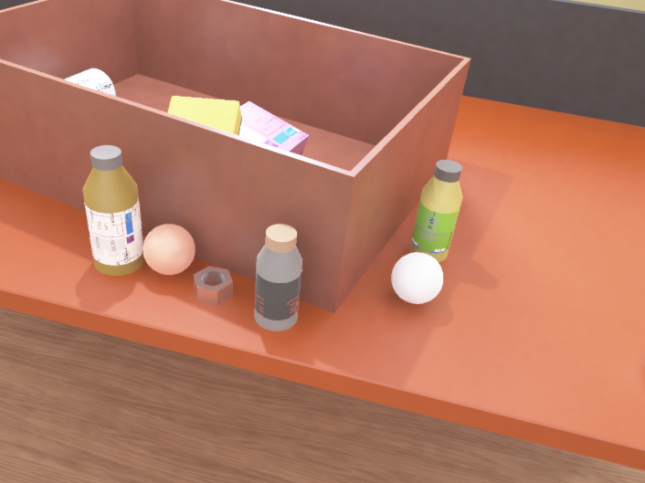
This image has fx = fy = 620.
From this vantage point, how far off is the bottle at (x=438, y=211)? 724 mm
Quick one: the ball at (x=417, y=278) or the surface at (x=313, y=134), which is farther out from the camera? The surface at (x=313, y=134)
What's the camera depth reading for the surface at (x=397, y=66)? 922 mm
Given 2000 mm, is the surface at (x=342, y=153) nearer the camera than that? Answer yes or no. Yes
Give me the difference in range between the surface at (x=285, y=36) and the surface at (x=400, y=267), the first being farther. 302 mm
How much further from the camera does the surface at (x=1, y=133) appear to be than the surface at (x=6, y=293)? 124 mm
